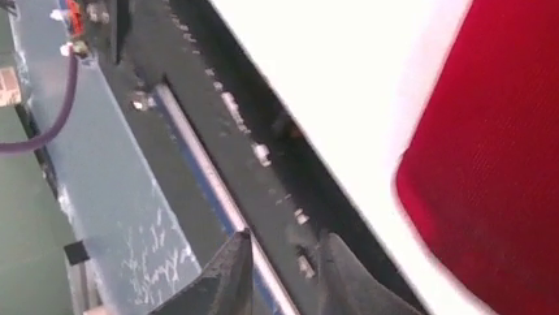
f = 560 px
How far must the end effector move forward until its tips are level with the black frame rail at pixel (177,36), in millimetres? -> 128 millimetres
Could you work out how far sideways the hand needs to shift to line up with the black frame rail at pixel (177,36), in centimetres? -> Left by 4.9 centimetres
